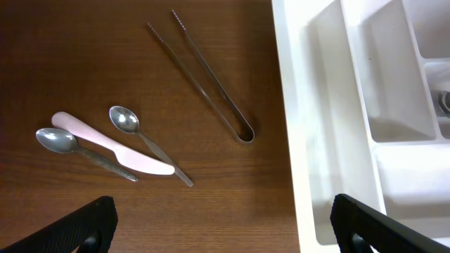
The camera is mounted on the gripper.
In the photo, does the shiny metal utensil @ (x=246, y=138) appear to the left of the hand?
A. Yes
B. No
B. No
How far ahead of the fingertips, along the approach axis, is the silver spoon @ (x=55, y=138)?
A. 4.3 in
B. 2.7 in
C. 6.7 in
C. 6.7 in
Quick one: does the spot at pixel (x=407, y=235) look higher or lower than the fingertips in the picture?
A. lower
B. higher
A. lower
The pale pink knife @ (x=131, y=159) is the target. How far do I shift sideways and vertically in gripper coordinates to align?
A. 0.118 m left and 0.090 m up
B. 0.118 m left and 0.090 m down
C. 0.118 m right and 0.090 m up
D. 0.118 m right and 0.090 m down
B. 0.118 m left and 0.090 m down
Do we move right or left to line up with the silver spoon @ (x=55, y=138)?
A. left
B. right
A. left
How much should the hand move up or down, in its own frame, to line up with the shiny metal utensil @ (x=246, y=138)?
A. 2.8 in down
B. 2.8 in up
A. 2.8 in down
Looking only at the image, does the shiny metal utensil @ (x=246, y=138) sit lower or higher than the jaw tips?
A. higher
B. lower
A. higher
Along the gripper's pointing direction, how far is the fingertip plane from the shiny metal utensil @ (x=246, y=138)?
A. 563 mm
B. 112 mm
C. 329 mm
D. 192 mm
D. 192 mm
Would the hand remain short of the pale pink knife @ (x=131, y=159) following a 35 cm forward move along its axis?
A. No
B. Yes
A. No
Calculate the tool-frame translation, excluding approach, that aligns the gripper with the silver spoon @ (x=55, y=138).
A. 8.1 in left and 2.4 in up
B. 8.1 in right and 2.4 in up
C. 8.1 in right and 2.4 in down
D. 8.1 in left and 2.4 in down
D. 8.1 in left and 2.4 in down
